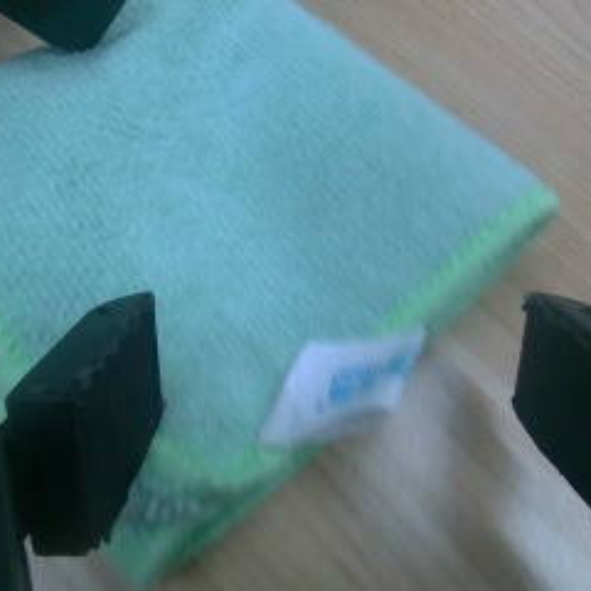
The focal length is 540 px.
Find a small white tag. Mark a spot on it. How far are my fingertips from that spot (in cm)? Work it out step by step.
Where the fingertips would meet: at (334, 326), depth ≈ 11.2 cm
Small white tag: at (348, 375), depth ≈ 10.6 cm
Forward = object depth - fingertip depth = 10.6 - 11.2 = -0.6 cm
Right of the fingertips ≈ 0.2 cm
Down from the fingertips ≈ 0.9 cm
Distance = √(forward² + right² + down²) = √((-0.6)² + 0.2² + 0.9²) = 1.1 cm
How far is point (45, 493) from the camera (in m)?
0.064
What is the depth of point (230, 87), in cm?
12.9
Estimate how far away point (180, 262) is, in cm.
10.2
